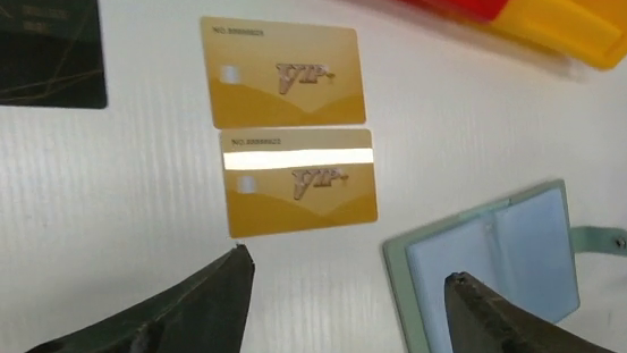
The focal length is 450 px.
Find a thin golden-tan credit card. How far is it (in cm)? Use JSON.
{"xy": [290, 178], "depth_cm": 23.3}
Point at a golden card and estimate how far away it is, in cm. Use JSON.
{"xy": [276, 74], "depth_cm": 22.9}
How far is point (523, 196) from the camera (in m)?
0.309
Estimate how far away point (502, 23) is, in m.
0.265
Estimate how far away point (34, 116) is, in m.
0.180
